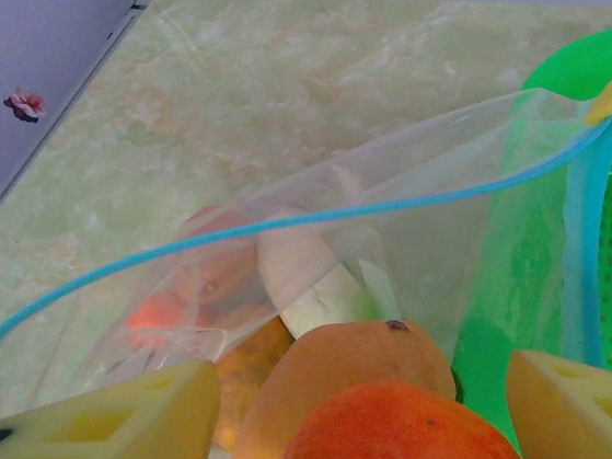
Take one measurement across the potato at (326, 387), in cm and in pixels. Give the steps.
Actual size ≈ 6.8 cm
Edges: (243, 421), (434, 343)
Size in the image = sqrt((434 - 243)^2 + (421 - 343)^2) = 206 px
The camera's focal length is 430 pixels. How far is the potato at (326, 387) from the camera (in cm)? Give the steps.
Distance from the camera = focal length * actual size / size in the image = 430 * 6.8 / 206 = 14.2 cm
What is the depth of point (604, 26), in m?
0.347
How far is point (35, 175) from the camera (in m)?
0.450
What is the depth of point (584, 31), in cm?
35.1
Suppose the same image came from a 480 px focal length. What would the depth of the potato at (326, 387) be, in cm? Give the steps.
Distance from the camera = focal length * actual size / size in the image = 480 * 6.8 / 206 = 15.8 cm
